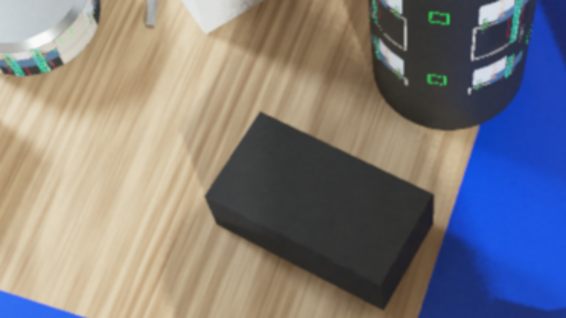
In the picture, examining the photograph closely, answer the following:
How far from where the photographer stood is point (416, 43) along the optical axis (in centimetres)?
54.3

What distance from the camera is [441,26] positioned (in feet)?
1.714

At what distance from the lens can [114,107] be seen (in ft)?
2.123

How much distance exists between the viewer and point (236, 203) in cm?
56.6

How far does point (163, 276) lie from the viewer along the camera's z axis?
1.957ft

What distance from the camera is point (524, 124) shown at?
0.613 meters

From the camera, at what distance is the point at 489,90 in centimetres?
58.4

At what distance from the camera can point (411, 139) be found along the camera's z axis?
616mm
